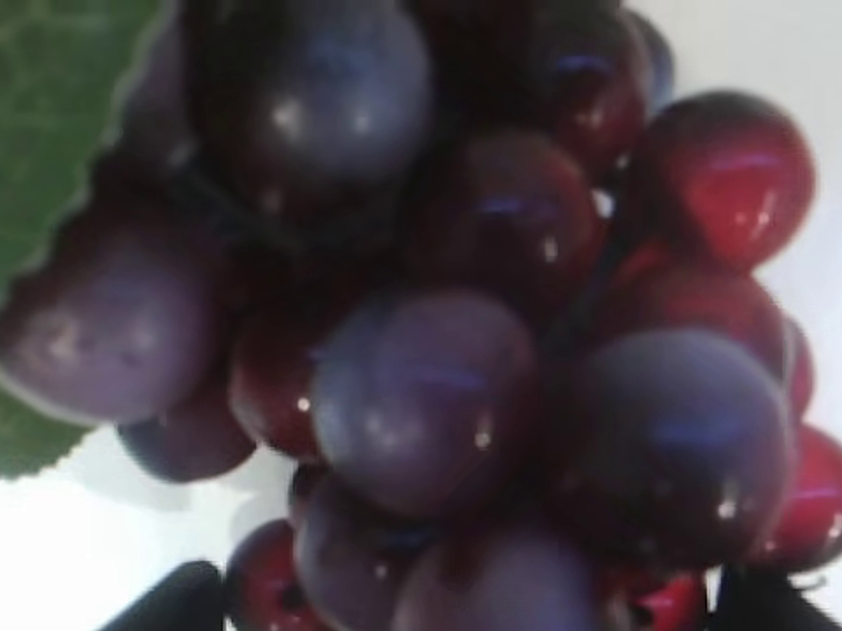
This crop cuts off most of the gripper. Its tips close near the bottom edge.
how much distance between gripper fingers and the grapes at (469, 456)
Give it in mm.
About 59 mm
